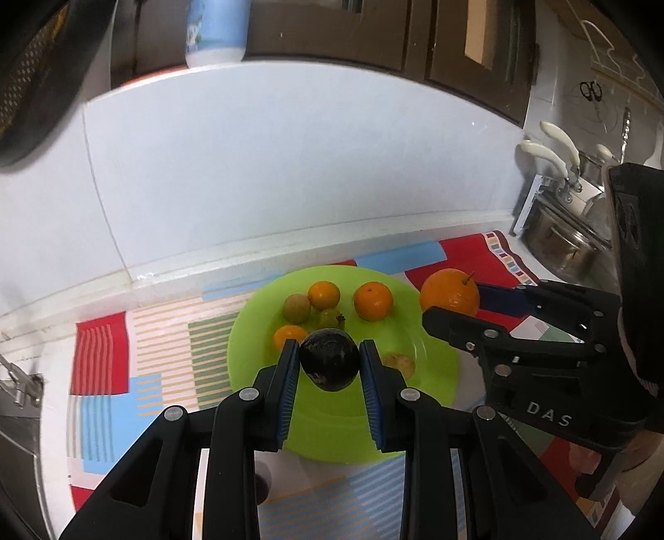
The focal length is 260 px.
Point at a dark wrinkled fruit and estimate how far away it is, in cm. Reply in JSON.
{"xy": [328, 353], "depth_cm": 10.7}
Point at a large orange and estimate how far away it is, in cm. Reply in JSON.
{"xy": [450, 289], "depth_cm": 13.8}
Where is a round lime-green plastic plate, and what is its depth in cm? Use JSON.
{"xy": [328, 422], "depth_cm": 17.9}
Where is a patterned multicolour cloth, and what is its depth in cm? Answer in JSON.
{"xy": [139, 362], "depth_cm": 19.8}
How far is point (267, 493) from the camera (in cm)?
13.0
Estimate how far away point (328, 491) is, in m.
0.142
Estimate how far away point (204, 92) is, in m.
0.149
